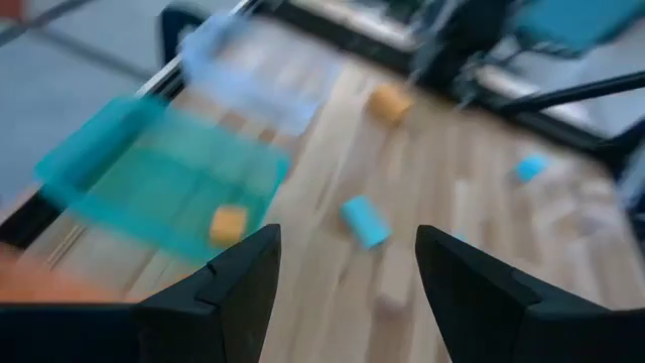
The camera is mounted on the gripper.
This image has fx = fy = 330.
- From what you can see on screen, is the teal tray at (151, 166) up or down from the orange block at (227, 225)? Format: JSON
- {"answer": "up"}
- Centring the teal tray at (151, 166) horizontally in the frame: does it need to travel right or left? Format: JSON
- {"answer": "right"}
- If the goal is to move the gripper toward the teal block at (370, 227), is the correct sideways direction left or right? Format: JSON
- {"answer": "right"}
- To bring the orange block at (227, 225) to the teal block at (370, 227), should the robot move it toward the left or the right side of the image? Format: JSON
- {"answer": "right"}
